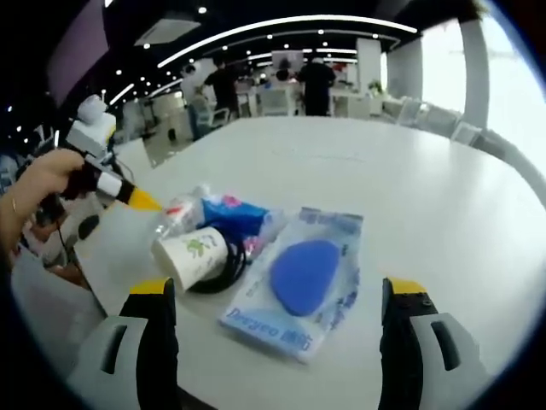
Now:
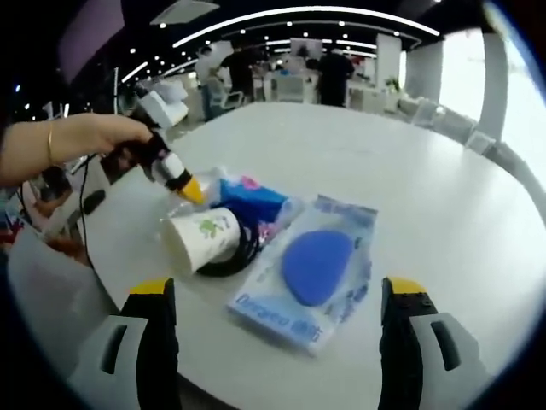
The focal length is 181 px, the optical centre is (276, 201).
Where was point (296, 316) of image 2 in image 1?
[286, 326]
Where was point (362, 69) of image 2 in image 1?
[344, 75]
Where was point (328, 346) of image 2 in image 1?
[318, 353]
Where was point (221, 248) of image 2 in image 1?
[209, 266]
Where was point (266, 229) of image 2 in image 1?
[252, 243]
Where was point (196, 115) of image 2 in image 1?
[184, 135]
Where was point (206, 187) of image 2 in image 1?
[190, 208]
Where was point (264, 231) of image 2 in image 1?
[249, 246]
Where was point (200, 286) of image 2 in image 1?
[192, 303]
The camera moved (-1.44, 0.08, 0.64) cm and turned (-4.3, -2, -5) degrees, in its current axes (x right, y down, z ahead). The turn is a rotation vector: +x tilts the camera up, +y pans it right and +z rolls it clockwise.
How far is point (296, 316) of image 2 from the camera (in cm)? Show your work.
Match in image 1: (286, 326)
Lens distortion: too large to triangulate
Depth by eye ≈ 14.6 cm
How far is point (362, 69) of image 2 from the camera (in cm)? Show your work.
Match in image 1: (344, 75)
Lens distortion: too large to triangulate
Depth by eye ≈ 391.3 cm
